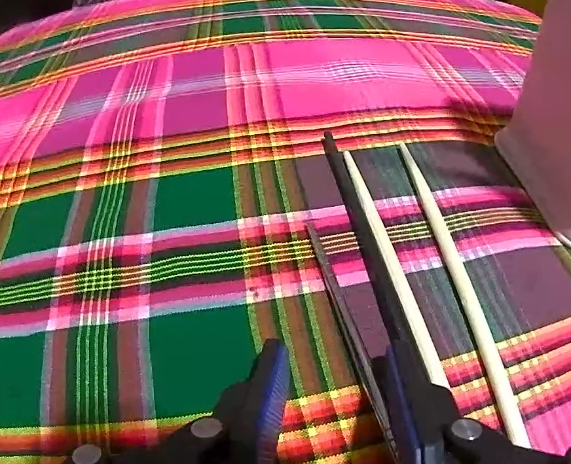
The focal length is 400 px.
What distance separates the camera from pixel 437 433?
0.072m

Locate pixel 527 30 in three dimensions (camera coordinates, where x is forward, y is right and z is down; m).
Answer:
(0.378, 0.283, -0.252)

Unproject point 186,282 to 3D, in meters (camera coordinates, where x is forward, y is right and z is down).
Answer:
(0.146, -0.037, 0.018)

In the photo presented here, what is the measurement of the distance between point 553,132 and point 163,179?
0.190 m

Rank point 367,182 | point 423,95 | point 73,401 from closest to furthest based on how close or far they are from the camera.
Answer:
1. point 73,401
2. point 367,182
3. point 423,95

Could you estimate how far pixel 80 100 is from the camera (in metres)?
0.236

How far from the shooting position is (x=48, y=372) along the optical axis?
4.76 inches

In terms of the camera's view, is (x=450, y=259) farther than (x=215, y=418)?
Yes

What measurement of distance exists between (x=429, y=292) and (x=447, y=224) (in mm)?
37

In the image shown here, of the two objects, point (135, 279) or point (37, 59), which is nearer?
point (135, 279)

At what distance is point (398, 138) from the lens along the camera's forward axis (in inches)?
7.94

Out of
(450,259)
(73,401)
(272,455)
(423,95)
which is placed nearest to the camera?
(272,455)

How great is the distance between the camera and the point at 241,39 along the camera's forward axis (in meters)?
0.286

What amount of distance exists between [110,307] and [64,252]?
0.039 meters

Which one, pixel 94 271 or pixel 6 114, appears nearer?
pixel 94 271

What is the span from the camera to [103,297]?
142mm

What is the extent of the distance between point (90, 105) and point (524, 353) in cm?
27.0

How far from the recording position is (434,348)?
126 mm

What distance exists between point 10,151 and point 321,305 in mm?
209

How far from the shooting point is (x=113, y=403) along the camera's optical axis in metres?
0.116

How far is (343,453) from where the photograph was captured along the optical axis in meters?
0.106

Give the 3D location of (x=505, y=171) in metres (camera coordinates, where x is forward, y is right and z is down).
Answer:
(0.190, 0.116, -0.034)

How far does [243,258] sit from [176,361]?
47 millimetres
